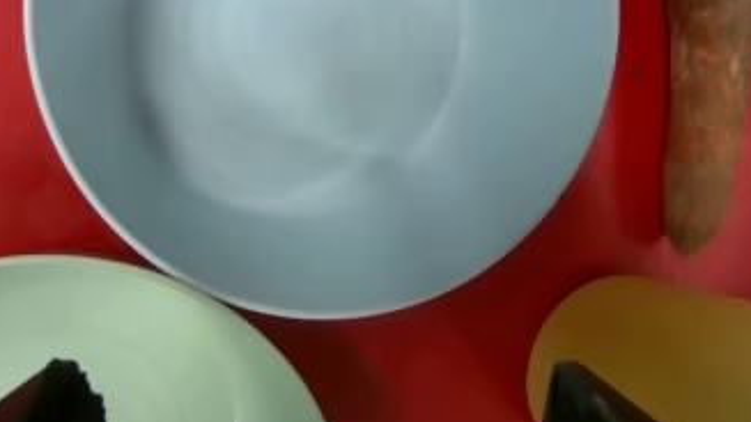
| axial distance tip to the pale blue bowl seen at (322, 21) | 12 centimeters |
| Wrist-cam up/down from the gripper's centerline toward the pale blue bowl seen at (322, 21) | up |
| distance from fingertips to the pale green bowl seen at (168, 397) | 11 centimeters |
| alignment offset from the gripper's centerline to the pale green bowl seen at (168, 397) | 4 centimeters left, then 7 centimeters down |
